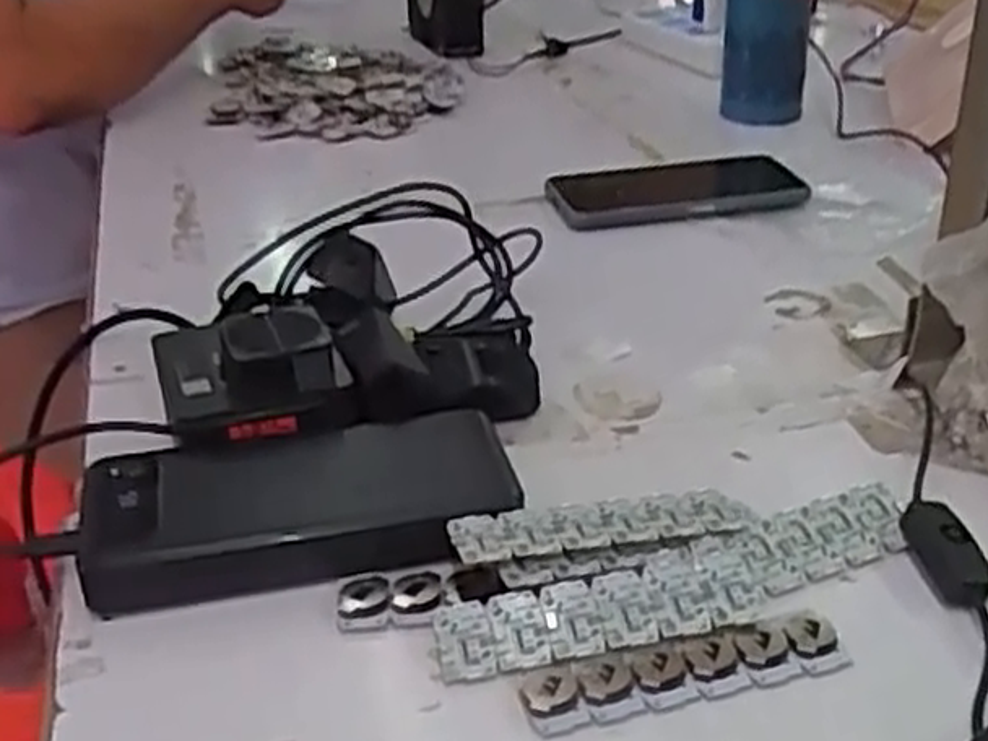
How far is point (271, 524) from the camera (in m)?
0.422
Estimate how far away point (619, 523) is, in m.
0.419
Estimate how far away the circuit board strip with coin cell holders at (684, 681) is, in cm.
37.8
